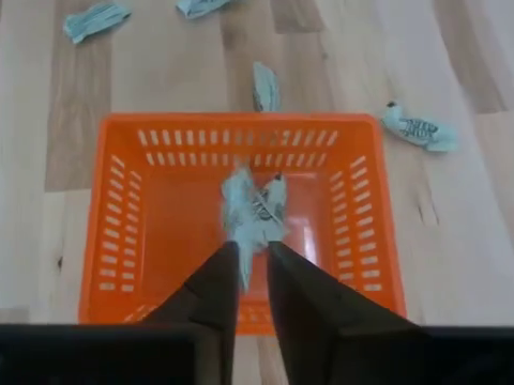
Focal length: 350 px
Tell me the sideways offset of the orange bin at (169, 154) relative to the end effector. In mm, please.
left by 42
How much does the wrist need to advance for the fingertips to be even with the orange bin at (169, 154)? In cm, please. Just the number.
11.9
